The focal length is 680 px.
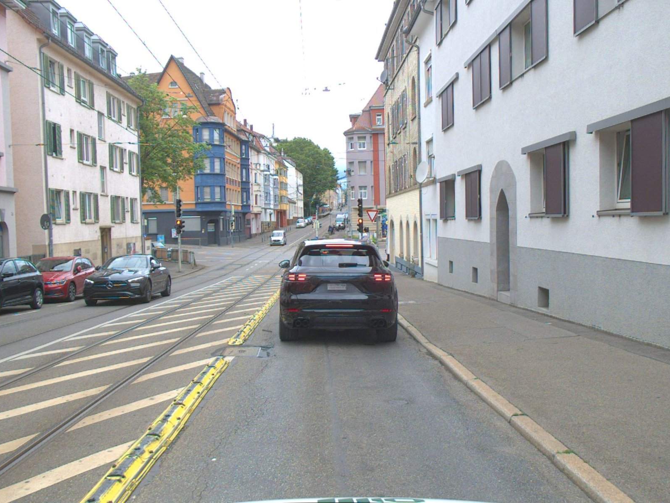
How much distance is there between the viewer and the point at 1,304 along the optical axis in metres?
17.3

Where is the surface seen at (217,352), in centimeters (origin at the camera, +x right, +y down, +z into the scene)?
(-184, 150, 1056)

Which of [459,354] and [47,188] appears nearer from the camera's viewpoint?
[459,354]

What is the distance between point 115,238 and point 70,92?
9.48m

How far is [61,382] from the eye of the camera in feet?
26.9

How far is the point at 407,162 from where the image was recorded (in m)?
33.4

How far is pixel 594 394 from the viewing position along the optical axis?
6.69m

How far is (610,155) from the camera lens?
10.6 meters

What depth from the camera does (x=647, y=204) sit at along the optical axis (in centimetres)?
894

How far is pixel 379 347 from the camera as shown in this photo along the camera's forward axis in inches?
435

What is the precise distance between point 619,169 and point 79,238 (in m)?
29.2

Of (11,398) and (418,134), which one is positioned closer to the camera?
(11,398)

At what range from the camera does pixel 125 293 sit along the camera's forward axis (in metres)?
19.7

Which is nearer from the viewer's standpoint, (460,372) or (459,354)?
(460,372)

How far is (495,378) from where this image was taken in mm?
7825

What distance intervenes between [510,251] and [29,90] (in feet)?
75.4

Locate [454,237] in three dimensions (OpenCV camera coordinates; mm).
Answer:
(3873, -441, 21839)

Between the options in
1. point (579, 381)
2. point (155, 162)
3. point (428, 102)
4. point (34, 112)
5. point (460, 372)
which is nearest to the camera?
point (579, 381)

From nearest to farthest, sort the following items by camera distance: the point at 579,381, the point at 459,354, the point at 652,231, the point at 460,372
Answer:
the point at 579,381, the point at 460,372, the point at 652,231, the point at 459,354

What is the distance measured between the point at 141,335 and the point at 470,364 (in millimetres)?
6885

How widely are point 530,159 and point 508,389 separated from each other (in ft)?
25.7

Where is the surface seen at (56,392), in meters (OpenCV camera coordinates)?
(-3.10, 1.50, 7.55)

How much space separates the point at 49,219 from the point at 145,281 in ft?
39.2
